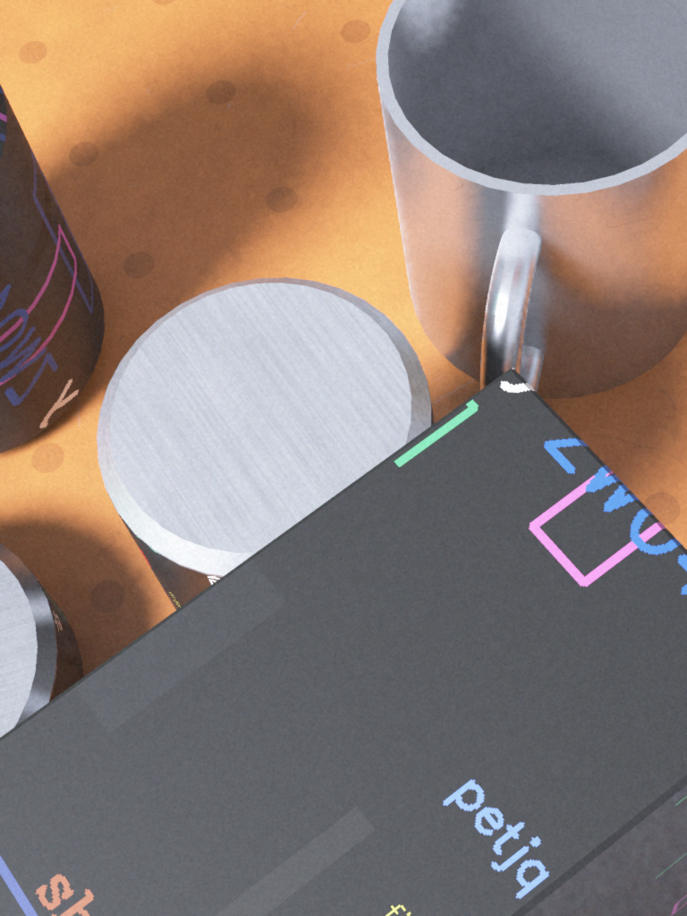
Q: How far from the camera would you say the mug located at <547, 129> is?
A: Approximately 482mm.
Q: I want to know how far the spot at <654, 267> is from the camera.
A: Looks like 408mm.
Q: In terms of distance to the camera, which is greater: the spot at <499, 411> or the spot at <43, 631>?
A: The spot at <43, 631> is the farther one.
